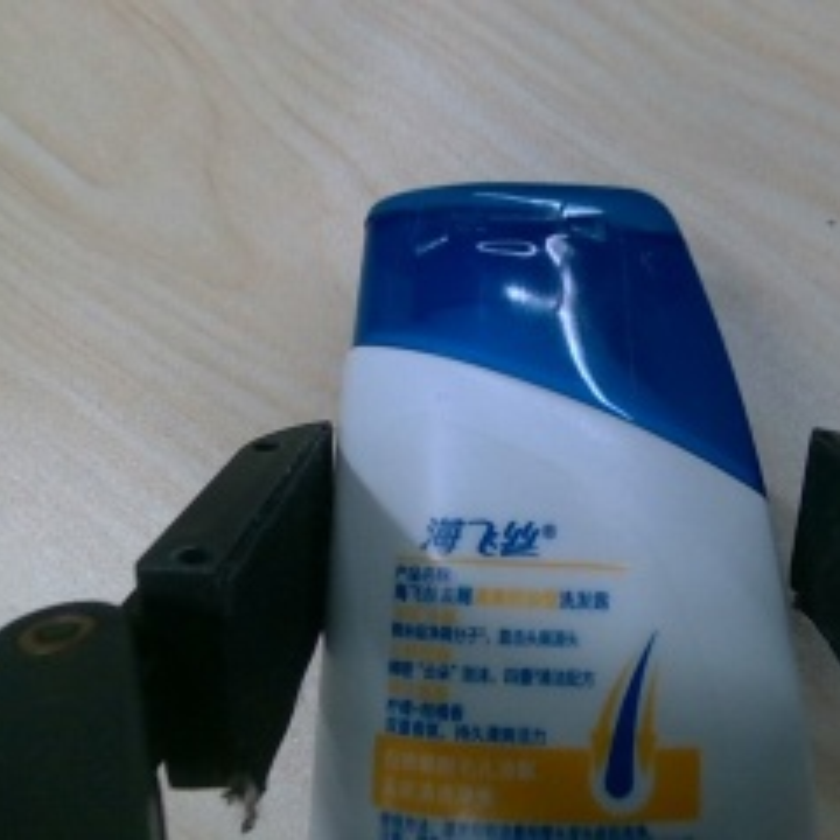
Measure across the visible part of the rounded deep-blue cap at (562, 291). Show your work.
Real span ≈ 4.6 cm
Endpoints: (370, 221), (722, 349)
Span in pixels = √((722 - 370)² + (349 - 221)²) = 375 px
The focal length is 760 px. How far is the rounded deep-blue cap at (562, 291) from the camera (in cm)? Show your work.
Depth = focal length × real span / span in pixels = 760 × 4.6 / 375 = 9.3 cm
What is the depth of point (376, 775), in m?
0.080
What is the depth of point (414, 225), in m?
0.092
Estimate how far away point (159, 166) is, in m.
0.132
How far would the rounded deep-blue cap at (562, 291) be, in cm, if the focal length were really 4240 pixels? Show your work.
Depth = focal length × real span / span in pixels = 4240 × 4.6 / 375 = 52.0 cm
